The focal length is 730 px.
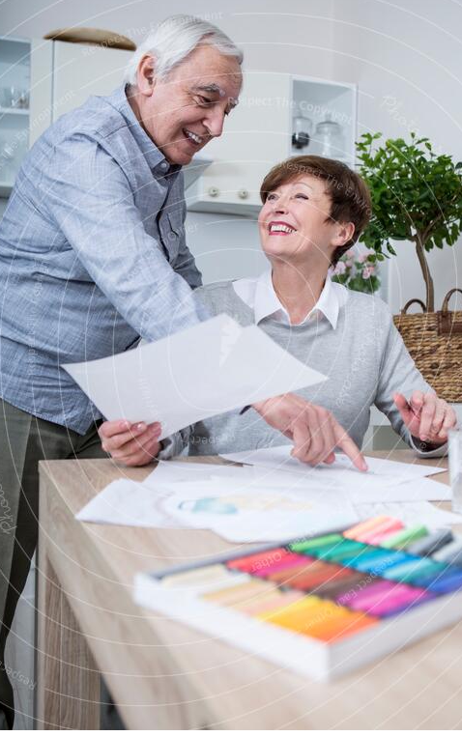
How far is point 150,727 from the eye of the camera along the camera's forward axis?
0.44m

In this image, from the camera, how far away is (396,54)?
2.07 meters

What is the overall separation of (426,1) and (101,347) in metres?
1.40

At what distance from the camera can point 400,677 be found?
13.1 inches

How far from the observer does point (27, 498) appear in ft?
3.67

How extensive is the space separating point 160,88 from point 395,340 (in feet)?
1.88

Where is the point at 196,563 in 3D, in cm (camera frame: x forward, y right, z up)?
(41, -2, -11)

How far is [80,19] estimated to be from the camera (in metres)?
2.25

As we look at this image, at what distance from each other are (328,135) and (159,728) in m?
2.27

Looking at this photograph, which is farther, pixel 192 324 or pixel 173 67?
pixel 173 67

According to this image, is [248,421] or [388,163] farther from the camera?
[388,163]

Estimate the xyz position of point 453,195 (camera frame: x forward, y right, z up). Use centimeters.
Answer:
(161, 49, 38)

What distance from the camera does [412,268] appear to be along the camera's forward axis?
6.83 ft

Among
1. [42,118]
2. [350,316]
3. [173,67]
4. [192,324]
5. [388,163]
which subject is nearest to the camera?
[192,324]

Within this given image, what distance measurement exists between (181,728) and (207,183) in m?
2.03

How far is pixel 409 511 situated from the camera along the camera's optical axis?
66 cm

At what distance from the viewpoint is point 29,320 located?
41.3 inches

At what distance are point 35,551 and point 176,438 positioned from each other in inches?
18.2

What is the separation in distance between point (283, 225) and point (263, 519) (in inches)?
30.9

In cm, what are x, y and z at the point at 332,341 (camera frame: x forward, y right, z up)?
(125, 18, 5)

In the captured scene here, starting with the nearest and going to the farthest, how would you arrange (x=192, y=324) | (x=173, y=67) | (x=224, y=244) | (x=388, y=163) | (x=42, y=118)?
(x=192, y=324) < (x=173, y=67) < (x=388, y=163) < (x=42, y=118) < (x=224, y=244)

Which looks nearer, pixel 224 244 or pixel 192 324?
pixel 192 324

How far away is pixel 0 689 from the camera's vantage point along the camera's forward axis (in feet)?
3.72
